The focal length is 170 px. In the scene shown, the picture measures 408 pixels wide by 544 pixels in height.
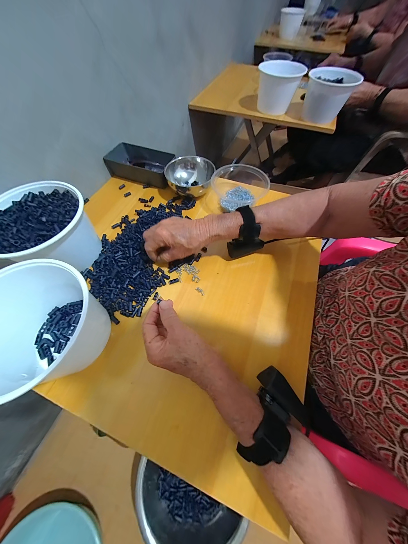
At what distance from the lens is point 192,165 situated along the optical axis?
45.6cm

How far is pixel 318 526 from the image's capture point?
0.165 metres

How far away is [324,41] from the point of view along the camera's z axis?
1199 mm

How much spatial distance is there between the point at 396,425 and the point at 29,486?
0.978 m

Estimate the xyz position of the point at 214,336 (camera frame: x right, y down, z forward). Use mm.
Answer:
(18, 112, 301)

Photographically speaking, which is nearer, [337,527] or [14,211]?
[337,527]

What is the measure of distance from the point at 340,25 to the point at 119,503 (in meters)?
2.751

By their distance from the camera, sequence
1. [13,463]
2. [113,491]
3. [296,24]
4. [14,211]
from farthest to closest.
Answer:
[296,24]
[113,491]
[13,463]
[14,211]

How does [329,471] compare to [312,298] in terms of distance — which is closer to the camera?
[329,471]

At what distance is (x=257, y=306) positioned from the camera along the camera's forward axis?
328 mm

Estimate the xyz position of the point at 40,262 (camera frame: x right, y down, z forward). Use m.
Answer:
(-0.227, -0.014, 0.242)

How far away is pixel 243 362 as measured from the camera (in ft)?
0.912

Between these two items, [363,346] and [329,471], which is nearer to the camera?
[329,471]

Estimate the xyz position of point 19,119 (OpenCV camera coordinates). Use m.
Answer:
(-0.343, -0.283, 0.323)

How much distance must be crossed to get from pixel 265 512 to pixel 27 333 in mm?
419

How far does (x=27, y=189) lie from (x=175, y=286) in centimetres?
32.7

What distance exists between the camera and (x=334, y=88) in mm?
546

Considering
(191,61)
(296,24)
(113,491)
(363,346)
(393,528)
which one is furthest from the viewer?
(296,24)

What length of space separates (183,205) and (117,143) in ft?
0.906

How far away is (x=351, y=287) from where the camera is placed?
26.5cm

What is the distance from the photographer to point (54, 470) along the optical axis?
56.8 centimetres

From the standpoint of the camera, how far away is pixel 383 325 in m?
0.215

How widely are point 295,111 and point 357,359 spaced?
88.1 centimetres
